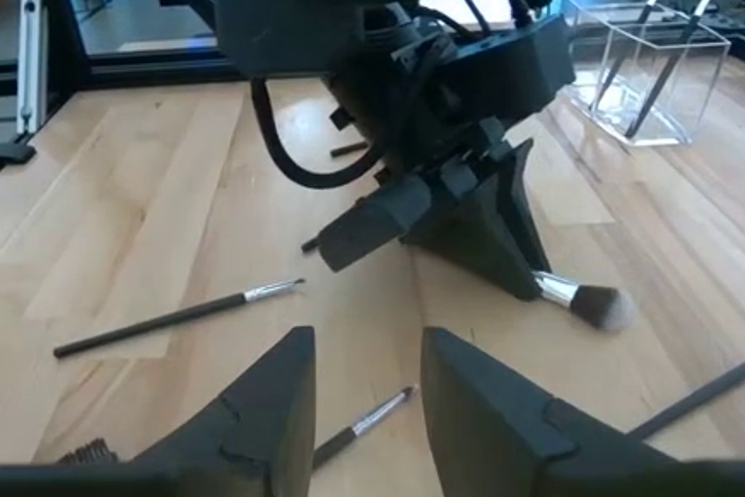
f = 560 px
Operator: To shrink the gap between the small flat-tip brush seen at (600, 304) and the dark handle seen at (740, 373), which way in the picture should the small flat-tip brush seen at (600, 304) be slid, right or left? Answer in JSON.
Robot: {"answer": "right"}
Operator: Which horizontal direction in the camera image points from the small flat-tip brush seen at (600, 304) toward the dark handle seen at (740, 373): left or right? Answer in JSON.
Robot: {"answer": "right"}
